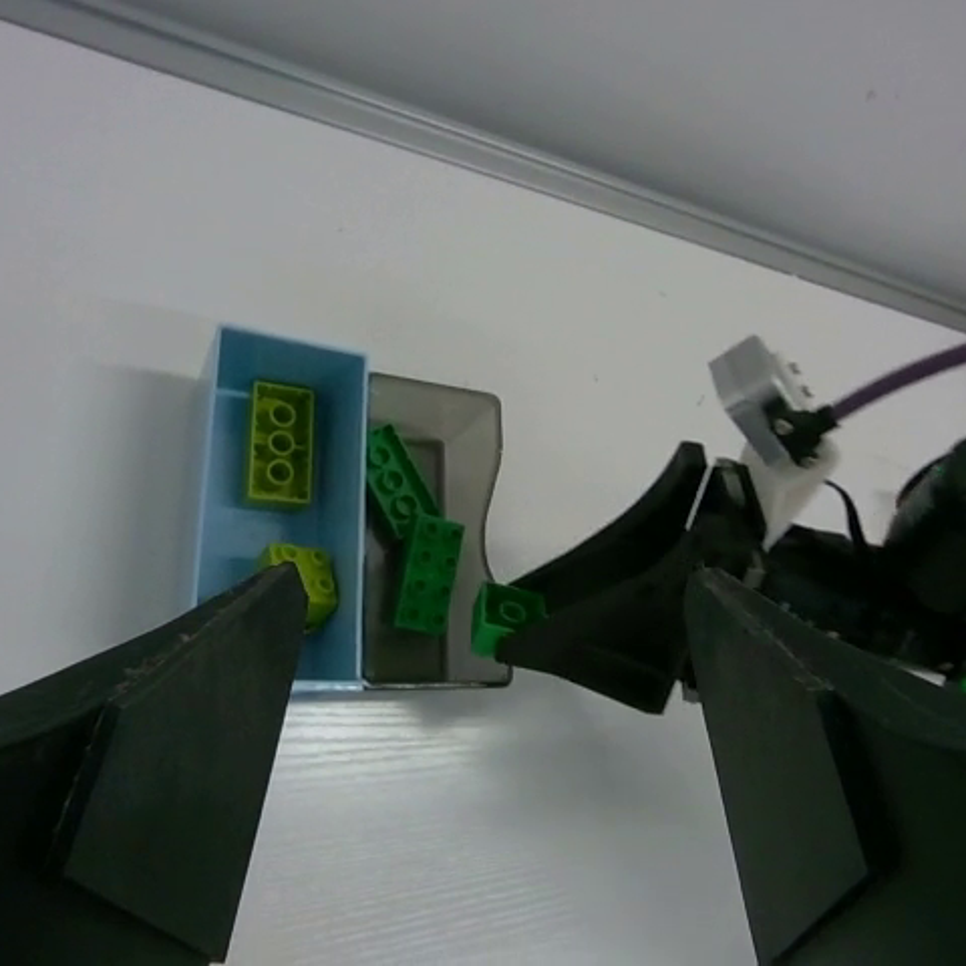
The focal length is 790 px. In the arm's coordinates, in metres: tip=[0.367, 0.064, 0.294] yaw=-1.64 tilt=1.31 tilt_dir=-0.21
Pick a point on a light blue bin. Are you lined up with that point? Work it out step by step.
Light blue bin: at (234, 532)
Where the gripper would land if lowered vertically: (230, 731)
Error right in the picture ≈ -0.012 m
Error up in the picture ≈ 0.097 m
Picture right, in the arm's axes = (cos(yaw), sin(yaw)) = (cos(-1.64), sin(-1.64)) = (-0.069, -0.998)
Picture up, in the arm's axes = (-sin(yaw), cos(yaw)) = (0.998, -0.069)
Move = error right · picture right + error up · picture up = -0.012 · (-0.069, -0.998) + 0.097 · (0.998, -0.069) = (0.098, 0.005) m
Target = tip + move = (0.367, 0.064) + (0.098, 0.005) = (0.465, 0.069) m
Length of the move = √(0.098² + 0.005²) = 0.098 m
Lined up (within 0.02 m)? 0.098 ≥ 0.02, so no
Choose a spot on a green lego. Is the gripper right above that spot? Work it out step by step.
Green lego: at (280, 453)
Where the gripper would land if lowered vertically: (230, 731)
Error right in the picture ≈ 0.003 m
Error up in the picture ≈ 0.137 m
Picture right, in the arm's axes = (cos(yaw), sin(yaw)) = (cos(-1.64), sin(-1.64)) = (-0.069, -0.998)
Picture up, in the arm's axes = (-sin(yaw), cos(yaw)) = (0.998, -0.069)
Move = error right · picture right + error up · picture up = 0.003 · (-0.069, -0.998) + 0.137 · (0.998, -0.069) = (0.137, -0.012) m
Target = tip + move = (0.367, 0.064) + (0.137, -0.012) = (0.504, 0.052) m
Length of the move = √(0.137² + (-0.012)²) = 0.138 m
Lined up (within 0.02 m)? 0.138 ≥ 0.02, so no
